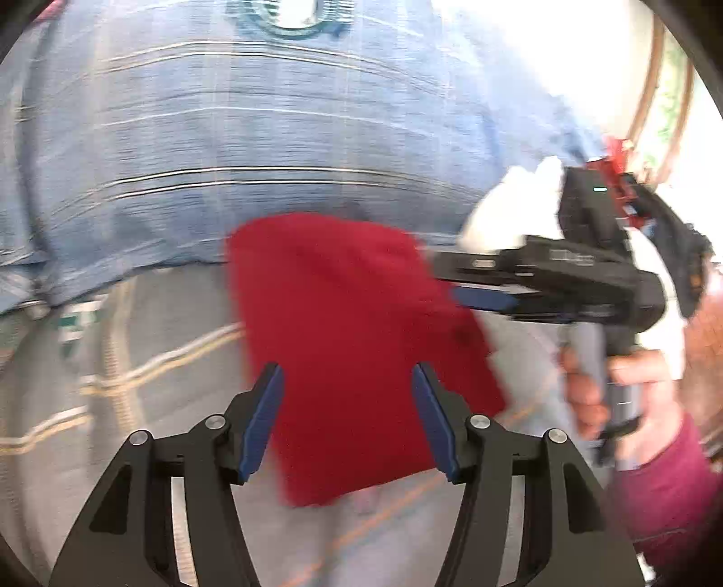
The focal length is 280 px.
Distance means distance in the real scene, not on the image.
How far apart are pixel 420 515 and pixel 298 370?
15.5cm

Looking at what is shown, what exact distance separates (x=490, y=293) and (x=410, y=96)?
290 mm

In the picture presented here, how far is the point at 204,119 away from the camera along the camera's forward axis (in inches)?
8.26

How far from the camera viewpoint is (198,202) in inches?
9.74

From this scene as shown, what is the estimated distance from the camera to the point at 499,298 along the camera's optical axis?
6.19 inches

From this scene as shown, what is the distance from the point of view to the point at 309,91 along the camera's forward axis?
24.3 centimetres

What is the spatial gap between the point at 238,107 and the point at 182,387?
0.272 metres

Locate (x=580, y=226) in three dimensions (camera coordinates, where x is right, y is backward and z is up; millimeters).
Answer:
(169, -148, 52)

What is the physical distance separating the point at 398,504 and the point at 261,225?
286mm

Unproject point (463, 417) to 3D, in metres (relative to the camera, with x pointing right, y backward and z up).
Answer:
(0.038, -0.081, -0.040)

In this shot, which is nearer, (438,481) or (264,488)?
(264,488)

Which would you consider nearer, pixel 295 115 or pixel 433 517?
pixel 433 517

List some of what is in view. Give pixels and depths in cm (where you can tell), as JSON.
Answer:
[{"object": "grey bedsheet", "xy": [135, 361], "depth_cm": 19.2}, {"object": "red knitted garment", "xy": [343, 307]}, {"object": "blue checked pillow", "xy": [271, 135], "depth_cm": 24.9}]

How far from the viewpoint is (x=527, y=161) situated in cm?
42.5

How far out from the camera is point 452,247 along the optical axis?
0.444 meters

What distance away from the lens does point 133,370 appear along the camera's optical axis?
7.33 inches

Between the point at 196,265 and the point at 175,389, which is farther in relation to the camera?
the point at 196,265

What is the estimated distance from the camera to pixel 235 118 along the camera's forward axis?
0.223 metres
